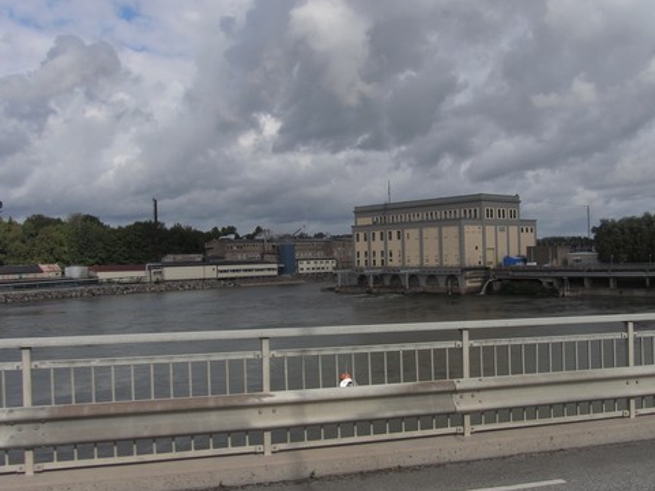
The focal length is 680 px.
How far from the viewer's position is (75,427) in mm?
5565

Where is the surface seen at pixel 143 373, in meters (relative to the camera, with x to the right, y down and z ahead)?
(-6.74, 4.71, 25.12)

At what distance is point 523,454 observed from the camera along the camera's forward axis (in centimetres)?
655

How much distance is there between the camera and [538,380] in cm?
667

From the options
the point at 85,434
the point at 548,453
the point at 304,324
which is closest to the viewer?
the point at 85,434

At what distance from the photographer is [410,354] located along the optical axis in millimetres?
32123

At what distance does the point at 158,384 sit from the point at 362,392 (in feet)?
54.9

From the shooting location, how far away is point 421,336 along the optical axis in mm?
35504

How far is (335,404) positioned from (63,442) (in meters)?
2.26

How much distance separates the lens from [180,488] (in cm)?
565

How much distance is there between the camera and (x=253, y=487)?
573 centimetres

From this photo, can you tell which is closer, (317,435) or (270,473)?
(270,473)

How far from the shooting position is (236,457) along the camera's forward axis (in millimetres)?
6107

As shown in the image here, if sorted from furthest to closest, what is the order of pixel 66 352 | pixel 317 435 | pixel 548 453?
1. pixel 66 352
2. pixel 317 435
3. pixel 548 453

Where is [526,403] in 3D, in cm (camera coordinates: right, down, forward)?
(196, 156, 661)

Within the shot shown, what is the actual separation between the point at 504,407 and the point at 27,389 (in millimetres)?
4265

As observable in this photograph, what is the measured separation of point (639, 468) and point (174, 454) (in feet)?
13.8

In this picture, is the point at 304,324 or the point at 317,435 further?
the point at 304,324

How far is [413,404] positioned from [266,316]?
6026 centimetres

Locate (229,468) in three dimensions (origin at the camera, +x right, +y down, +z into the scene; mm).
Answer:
(-834, 1905, 5795)

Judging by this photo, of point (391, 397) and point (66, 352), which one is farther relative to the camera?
point (66, 352)

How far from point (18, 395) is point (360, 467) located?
19300 mm

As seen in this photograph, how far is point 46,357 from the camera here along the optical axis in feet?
116
